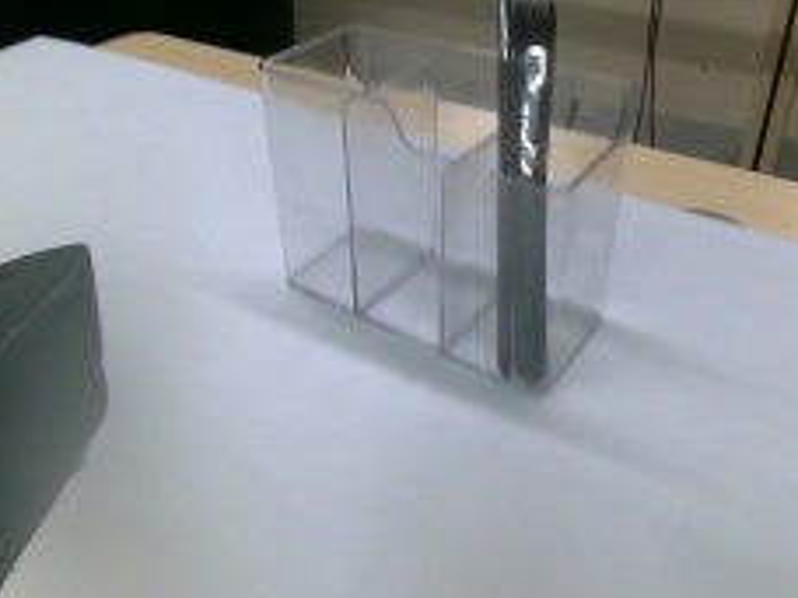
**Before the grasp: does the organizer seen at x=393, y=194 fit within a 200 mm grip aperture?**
Yes

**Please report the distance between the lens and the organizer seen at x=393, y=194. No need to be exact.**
I'd say 267 mm.

